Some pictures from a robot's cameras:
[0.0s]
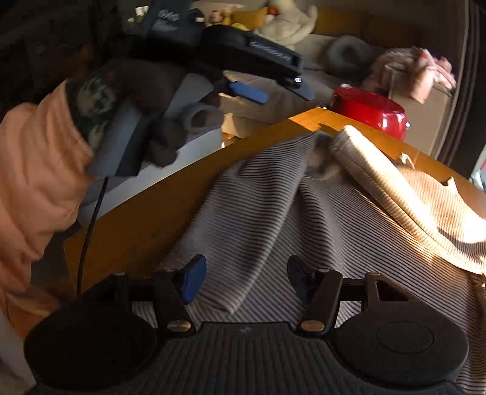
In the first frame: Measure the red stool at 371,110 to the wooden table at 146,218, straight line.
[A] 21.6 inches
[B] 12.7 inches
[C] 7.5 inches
A

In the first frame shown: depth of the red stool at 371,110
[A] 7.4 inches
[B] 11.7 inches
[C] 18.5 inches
C

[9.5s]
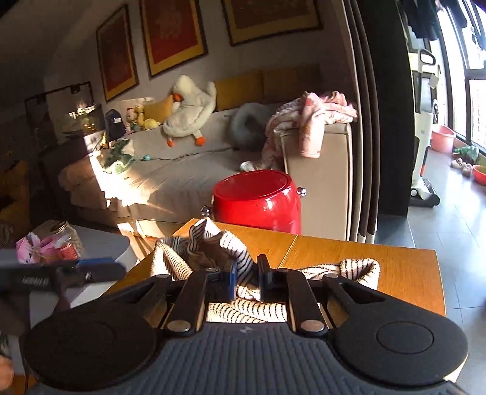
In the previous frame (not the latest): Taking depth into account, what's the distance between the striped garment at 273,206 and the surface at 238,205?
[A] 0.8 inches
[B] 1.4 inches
B

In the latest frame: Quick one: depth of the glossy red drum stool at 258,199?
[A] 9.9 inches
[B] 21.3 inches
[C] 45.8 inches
B

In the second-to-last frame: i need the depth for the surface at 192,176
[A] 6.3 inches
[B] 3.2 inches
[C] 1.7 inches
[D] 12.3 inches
D

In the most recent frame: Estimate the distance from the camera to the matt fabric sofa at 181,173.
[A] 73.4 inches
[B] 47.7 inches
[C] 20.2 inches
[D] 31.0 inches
B

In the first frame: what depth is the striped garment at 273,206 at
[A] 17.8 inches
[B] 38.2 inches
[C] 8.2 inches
C

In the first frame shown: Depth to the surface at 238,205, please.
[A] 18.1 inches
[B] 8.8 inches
B

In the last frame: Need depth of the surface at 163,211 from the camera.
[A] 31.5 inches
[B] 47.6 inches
B

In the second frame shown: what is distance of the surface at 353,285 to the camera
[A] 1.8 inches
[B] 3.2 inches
B

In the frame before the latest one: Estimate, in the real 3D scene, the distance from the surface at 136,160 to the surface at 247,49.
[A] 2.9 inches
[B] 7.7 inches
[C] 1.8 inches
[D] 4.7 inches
D

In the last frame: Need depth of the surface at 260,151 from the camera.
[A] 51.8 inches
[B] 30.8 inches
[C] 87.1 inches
A

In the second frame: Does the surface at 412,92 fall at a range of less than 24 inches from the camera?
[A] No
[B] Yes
A

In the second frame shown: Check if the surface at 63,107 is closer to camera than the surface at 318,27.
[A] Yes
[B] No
B

